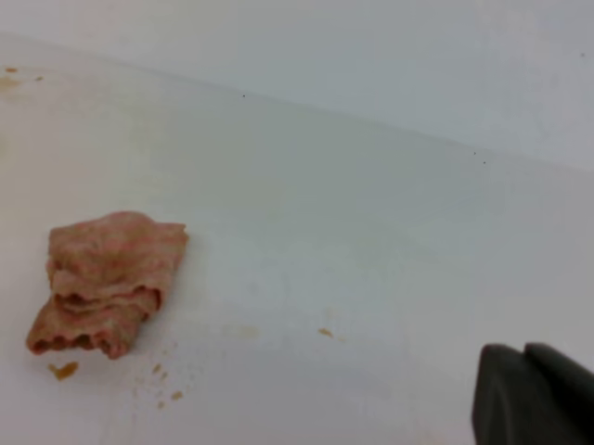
Would the surface at (49, 150) be more than 60 cm from the camera in this shot? Return a boolean.
False
Estimate depth: the surface at (337, 427). Report lengths in cm.
~29.2 cm
What's the depth to the surface at (567, 259), in cm?
~46.4 cm
Checking: how far is the surface at (122, 128) from my camera right now, in cm?
~47.7 cm
Tell me which of the surface at (575, 138) and the surface at (62, 146) is more distant from the lens.
The surface at (575, 138)
